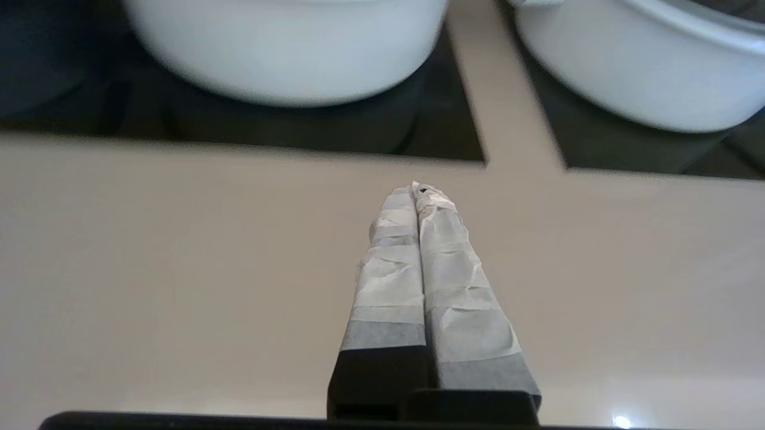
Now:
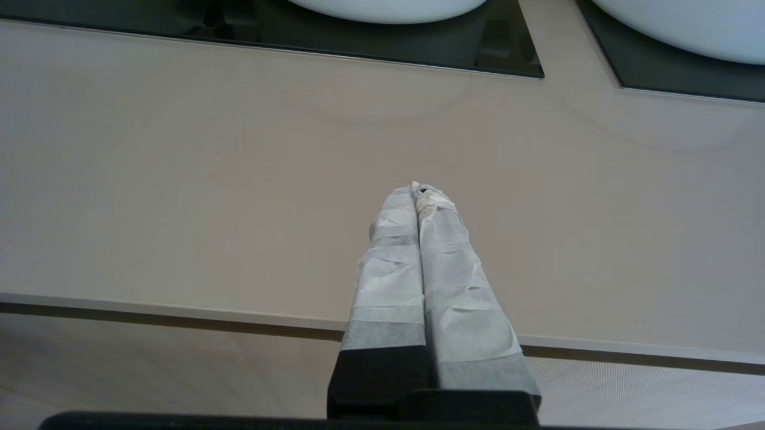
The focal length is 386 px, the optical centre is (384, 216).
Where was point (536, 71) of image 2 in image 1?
[480, 157]
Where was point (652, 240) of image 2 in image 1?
[604, 377]
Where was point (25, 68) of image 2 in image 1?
out of view
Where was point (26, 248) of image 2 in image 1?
out of view
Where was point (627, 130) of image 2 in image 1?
[575, 228]
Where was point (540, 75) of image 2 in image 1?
[484, 161]
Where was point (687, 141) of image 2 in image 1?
[633, 236]
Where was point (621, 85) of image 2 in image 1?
[567, 164]
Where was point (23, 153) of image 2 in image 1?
out of view
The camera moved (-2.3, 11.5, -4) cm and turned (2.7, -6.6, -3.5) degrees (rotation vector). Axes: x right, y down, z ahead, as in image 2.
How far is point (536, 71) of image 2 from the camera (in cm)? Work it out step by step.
In image 1: (480, 157)
Lens distortion: small
Corrected for the turn = (480, 157) rotated by (-2.7, 6.6, 3.5) degrees = (531, 181)
Shift in y = 181 − 71 = 110 px
Pixels from centre = 181 − 216 = -35 px
Depth = (focal length × move down − pixels from centre × move ahead) ÷ shift = (386 × 11.5 − (-35) × (-4)) ÷ 110 = (4439 − 140) ÷ 110 = 4299 ÷ 110 = 39.1 cm
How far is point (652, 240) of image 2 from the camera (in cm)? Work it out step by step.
In image 1: (604, 377)
Lens distortion: small
Corrected for the turn = (604, 377) rotated by (-2.7, 6.6, 3.5) degrees = (661, 428)
Shift in y = 428 − 240 = 188 px
Pixels from centre = 428 − 216 = 212 px
Depth = (focal length × move down − pixels from centre × move ahead) ÷ shift = (386 × 11.5 − 212 × (-4)) ÷ 188 = (4439 − (-848)) ÷ 188 = 5287 ÷ 188 = 28.1 cm
